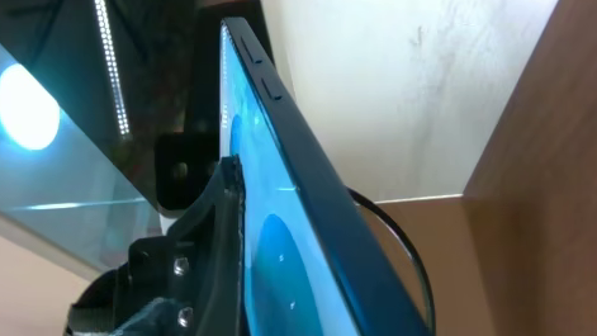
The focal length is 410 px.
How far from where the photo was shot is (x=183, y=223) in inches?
6.02

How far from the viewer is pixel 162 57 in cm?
69.3

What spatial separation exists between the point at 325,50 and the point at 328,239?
0.59 metres

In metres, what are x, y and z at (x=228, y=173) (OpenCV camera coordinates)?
(-0.021, 0.002, 0.124)

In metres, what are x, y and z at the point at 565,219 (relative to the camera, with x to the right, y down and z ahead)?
(0.362, 0.071, 0.580)

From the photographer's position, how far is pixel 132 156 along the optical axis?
0.95 m

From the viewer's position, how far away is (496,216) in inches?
32.22

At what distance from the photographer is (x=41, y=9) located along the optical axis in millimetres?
603

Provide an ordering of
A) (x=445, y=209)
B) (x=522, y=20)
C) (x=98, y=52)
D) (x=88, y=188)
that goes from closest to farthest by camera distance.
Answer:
1. (x=522, y=20)
2. (x=98, y=52)
3. (x=445, y=209)
4. (x=88, y=188)

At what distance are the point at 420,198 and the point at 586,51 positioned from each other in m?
0.56

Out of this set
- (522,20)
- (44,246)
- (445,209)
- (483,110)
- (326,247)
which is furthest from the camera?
(44,246)

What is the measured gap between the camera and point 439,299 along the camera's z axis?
909 millimetres

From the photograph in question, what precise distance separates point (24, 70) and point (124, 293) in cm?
75.1

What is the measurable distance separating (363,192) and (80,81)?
654 millimetres

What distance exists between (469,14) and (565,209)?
295mm

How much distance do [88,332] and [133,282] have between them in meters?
0.08

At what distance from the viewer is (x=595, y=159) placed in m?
0.51

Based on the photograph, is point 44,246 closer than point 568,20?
No

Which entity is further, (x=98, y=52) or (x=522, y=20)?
(x=98, y=52)

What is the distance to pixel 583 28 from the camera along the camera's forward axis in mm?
510

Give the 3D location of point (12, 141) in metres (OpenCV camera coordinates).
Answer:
(-0.674, -0.063, 0.918)

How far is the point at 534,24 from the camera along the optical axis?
0.59 meters

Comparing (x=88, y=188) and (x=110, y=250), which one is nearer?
(x=88, y=188)
